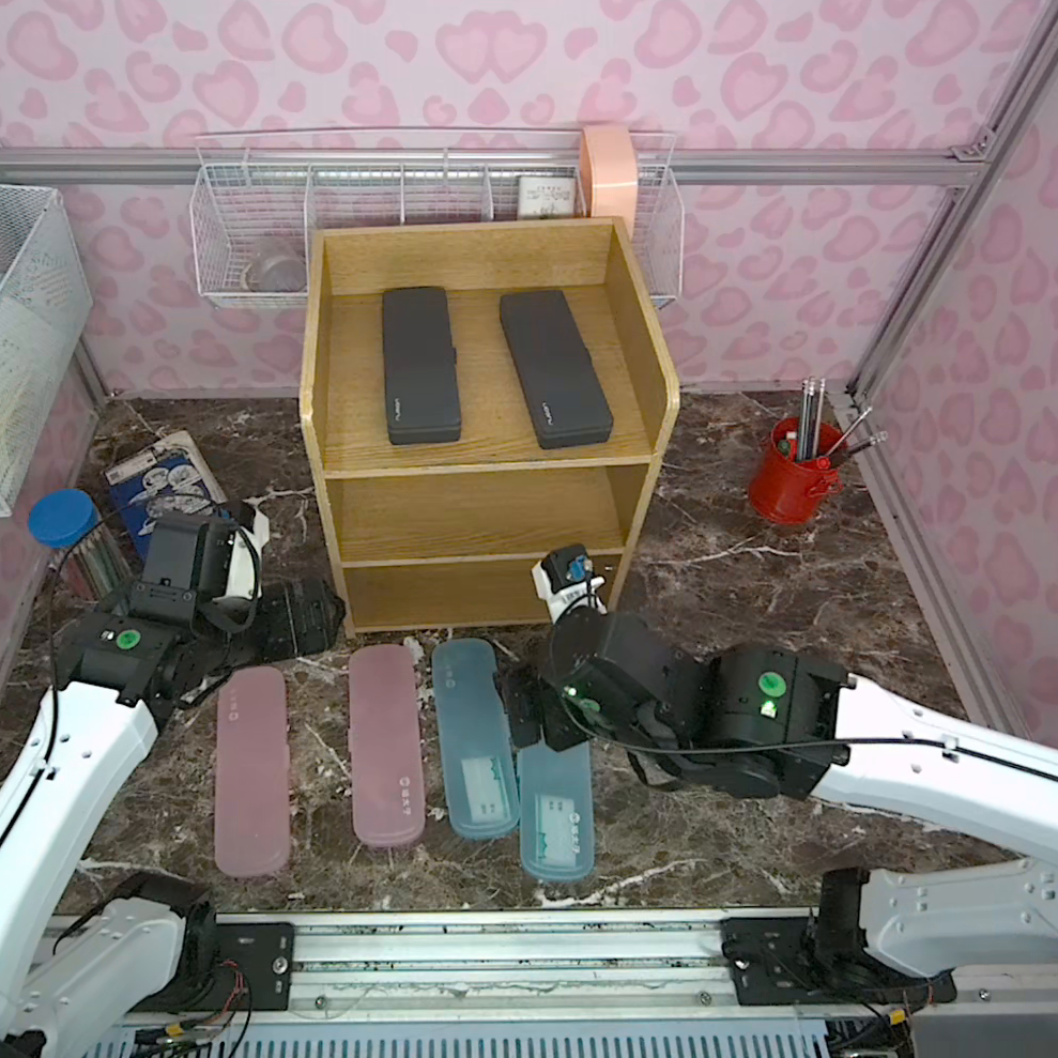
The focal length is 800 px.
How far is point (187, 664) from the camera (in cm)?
55.7
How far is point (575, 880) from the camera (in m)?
0.799
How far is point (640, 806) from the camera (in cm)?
84.6
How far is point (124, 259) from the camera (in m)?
1.098
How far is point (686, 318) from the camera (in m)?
1.174
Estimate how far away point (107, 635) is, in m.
0.540
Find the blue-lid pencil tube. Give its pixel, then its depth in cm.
(88, 563), 87.5 cm
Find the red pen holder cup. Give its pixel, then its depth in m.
(795, 473), 1.027 m
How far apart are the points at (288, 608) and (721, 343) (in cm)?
82.3
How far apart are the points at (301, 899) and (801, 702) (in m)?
0.559
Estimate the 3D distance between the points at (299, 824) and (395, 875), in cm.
11.3
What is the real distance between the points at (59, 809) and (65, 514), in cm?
45.4
